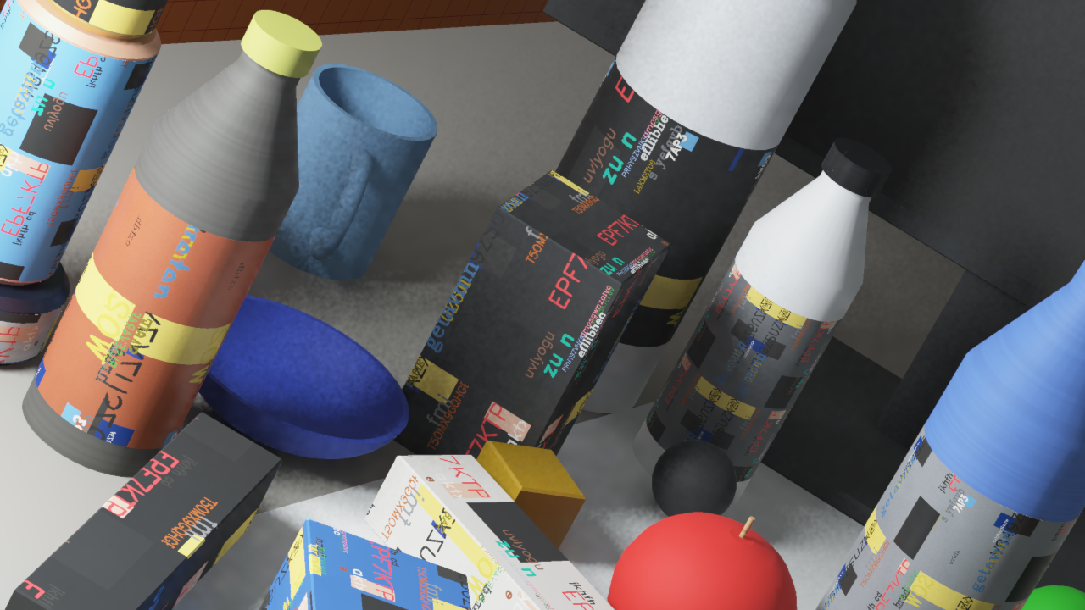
depth at the spot at pixel (359,165) - 1.88 m
depth at the ball at (693,479) - 1.86 m
measured depth of the bottle at (770,318) - 1.86 m
the mug at (351,169) / the spot at pixel (770,325) distance - 0.21 m
range the bottle at (770,318) to the box at (530,323) - 0.14 m
distance the spot at pixel (63,600) to the ball at (693,479) - 0.43 m
camera depth of the box at (530,323) - 1.78 m
the mug at (351,169) range from camera - 1.88 m
